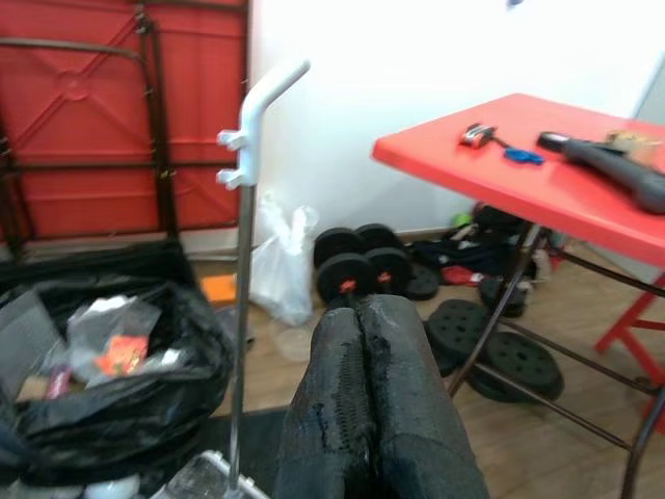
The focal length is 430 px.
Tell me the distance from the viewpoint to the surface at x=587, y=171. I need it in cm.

71.3 centimetres, roughly.

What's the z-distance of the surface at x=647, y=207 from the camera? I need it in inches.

About 23.3 inches.

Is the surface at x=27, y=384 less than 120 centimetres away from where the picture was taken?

Yes

